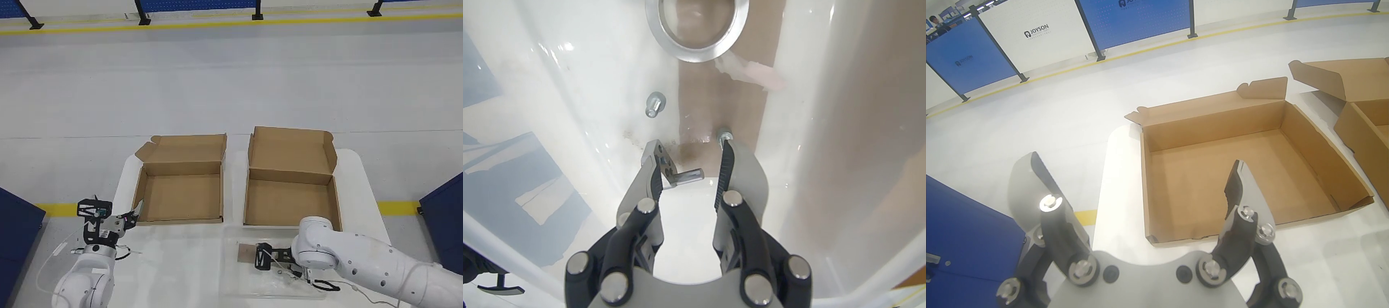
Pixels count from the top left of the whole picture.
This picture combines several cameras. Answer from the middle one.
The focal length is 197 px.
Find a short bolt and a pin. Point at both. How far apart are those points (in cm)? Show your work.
Short bolt: at (655, 105), depth ≈ 13.0 cm
Pin: at (691, 176), depth ≈ 16.1 cm
Gap across the image ≈ 5.6 cm
Depth gap = 16.1 − 13.0 = 3.1 cm
Distance = √(gap across the image² + depth gap²) = √(5.6² + 3.1²) = 6.4 cm
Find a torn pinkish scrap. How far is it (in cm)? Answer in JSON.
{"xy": [751, 72], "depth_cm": 12.4}
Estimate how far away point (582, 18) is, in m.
0.107
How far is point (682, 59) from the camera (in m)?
0.113
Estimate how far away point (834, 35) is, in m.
0.109
